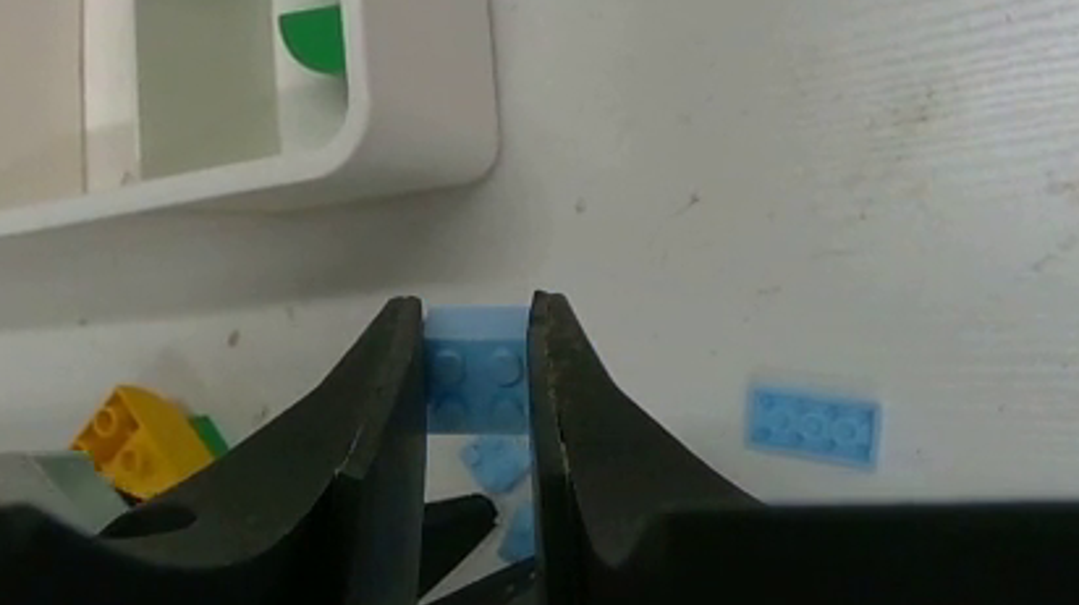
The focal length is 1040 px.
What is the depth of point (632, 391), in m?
0.280
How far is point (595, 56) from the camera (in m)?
0.294
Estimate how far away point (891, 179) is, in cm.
25.7
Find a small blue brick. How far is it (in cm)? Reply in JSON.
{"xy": [498, 459], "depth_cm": 29.0}
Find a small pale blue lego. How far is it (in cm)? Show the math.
Position in the image: (802, 425)
Edges: (748, 416), (878, 436)
Apparent span = √((878 − 748)² + (436 − 416)²) = 132 px
Real span ≈ 3.1 cm
Distance from the camera = focal length × real span / apparent span = 1040 × 3.1 / 132 = 24.4 cm
